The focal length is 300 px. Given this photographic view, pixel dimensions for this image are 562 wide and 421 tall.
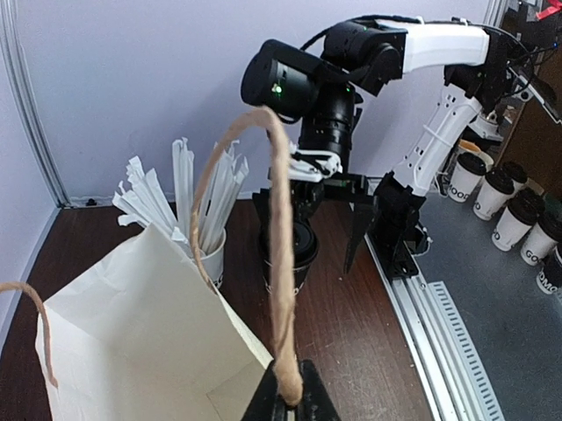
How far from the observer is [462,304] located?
480 millimetres

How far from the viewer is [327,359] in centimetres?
40.2

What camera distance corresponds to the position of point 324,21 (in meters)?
0.47

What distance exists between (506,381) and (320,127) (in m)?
0.51

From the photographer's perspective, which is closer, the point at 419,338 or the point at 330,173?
the point at 330,173

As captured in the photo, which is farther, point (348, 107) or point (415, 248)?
point (415, 248)

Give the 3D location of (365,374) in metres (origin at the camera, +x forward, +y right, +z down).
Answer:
(0.385, 0.113, 0.230)

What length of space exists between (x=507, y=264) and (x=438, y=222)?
0.20m

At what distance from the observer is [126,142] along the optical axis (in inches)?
22.36

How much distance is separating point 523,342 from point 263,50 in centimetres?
64.3

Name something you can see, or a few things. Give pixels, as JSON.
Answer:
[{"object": "cup", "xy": [298, 254]}]

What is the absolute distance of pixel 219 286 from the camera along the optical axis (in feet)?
1.58

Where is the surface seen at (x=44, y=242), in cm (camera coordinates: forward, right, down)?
(49.8, -54.1, 5.2)

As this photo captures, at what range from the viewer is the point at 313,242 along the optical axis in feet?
1.38

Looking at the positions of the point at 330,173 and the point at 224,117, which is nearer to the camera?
the point at 330,173

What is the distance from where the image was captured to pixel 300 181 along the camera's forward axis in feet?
0.74

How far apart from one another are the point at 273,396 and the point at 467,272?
610 mm

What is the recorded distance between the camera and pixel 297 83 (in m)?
0.25
